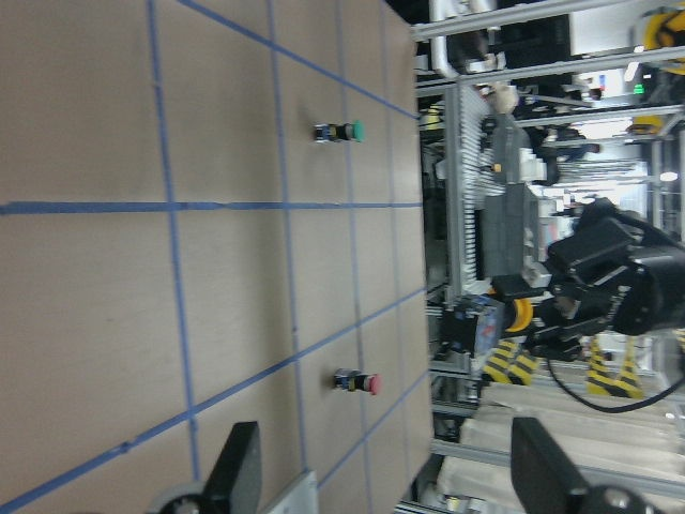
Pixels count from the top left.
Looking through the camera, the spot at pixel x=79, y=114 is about 45.4 cm away.
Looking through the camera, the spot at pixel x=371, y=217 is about 107.7 cm away.
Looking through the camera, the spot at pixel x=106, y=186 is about 48.0 cm away.
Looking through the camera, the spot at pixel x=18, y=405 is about 40.7 cm away.
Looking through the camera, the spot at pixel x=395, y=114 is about 120.1 cm away.
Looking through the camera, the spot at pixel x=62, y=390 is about 44.2 cm away.
